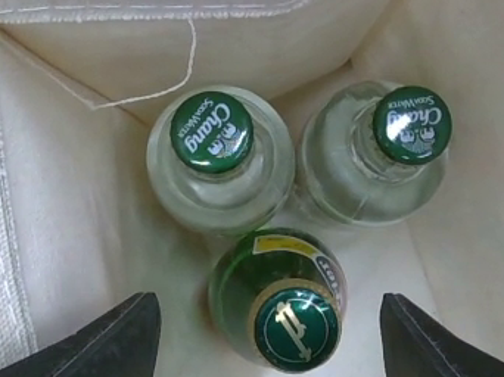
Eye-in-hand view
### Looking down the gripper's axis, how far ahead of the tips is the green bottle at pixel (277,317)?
~8 mm

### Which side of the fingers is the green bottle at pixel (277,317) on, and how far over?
right by 2 mm

